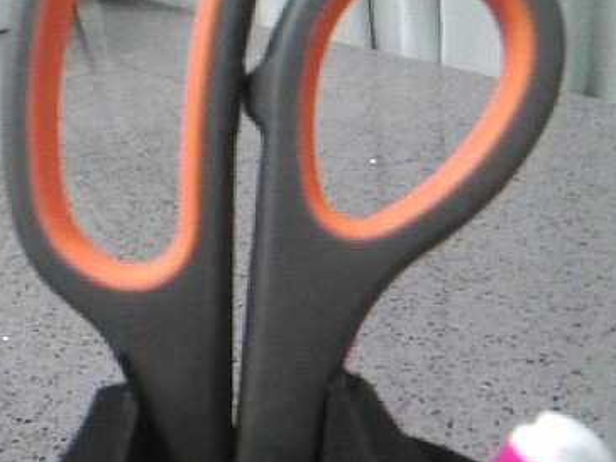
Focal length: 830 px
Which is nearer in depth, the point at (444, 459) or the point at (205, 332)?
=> point at (205, 332)
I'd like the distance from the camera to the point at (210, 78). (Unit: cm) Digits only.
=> 9.9
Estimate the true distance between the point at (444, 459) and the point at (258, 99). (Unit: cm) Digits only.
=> 7.2
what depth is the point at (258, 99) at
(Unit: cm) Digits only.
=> 10.3
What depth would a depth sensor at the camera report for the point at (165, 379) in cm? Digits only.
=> 10.4
